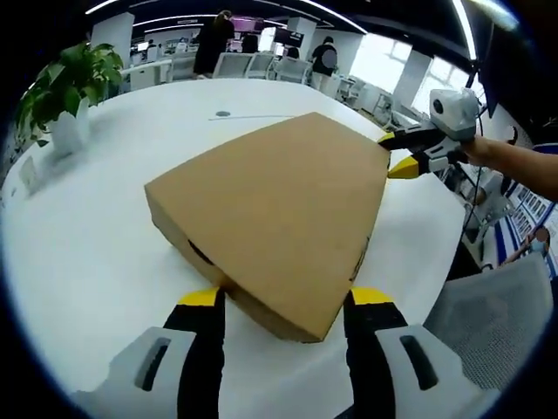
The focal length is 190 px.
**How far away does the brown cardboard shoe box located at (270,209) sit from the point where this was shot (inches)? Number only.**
4.6

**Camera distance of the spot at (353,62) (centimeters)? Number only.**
401.1

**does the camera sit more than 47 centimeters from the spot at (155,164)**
no

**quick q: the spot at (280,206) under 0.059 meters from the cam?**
no

